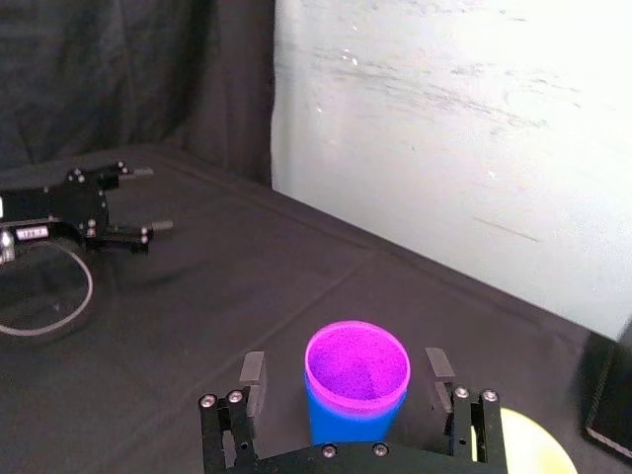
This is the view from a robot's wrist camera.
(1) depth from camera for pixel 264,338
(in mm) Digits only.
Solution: 372
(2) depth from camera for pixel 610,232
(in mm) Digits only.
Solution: 583
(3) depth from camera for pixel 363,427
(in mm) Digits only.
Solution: 221
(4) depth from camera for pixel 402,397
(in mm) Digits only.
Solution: 223
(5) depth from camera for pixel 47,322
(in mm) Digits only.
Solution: 367
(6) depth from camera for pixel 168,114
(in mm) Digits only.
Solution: 812
